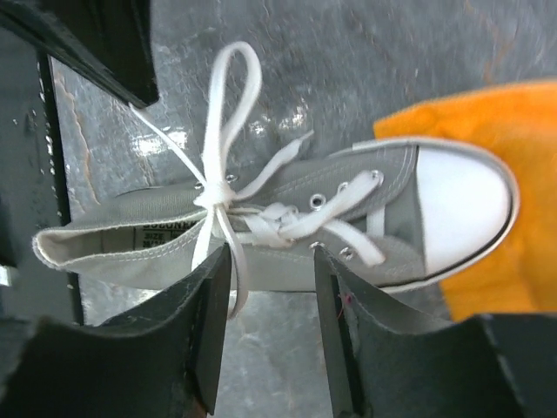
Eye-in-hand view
Answer right or left: where is the knot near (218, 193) relative to the white toe cap near (465, 199) in the photo? Format: JSON

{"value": "left"}

which object is closer to the fingertips, the orange cushion near (509, 119) or the shoe? just the name please. Format: JSON

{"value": "shoe"}

